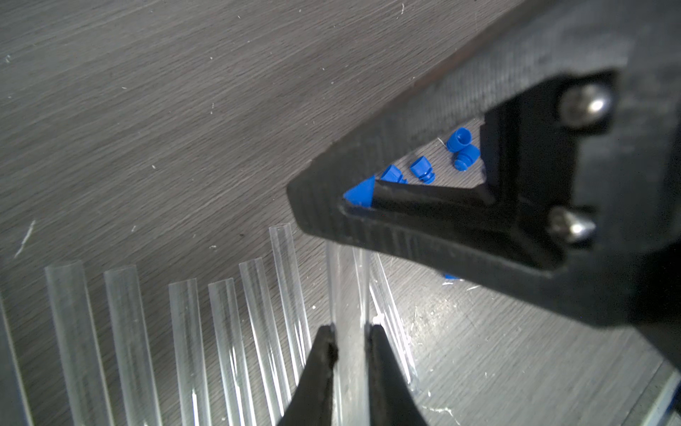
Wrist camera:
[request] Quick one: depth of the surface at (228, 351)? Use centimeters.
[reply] From the lens, the surface at (228, 351) is about 16.0 centimeters away.
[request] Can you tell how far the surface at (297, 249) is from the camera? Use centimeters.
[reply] The surface at (297, 249) is at a depth of 18.0 centimeters.
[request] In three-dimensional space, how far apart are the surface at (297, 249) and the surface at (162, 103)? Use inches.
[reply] Taking depth into account, the surface at (297, 249) and the surface at (162, 103) are 5.8 inches apart.
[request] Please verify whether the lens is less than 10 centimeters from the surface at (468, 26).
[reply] No
